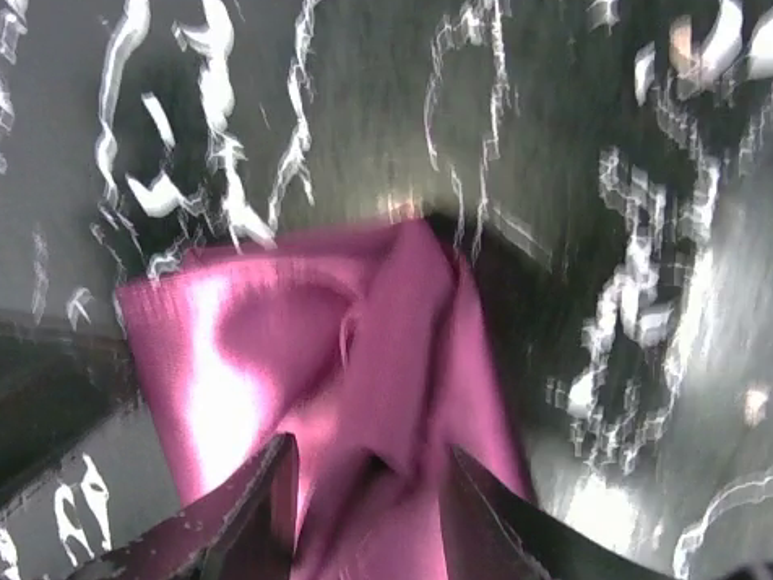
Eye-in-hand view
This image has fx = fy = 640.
> How far ahead, along the approach direction, is the cloth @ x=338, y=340 from the gripper fingers? (in cm) Round it.
3
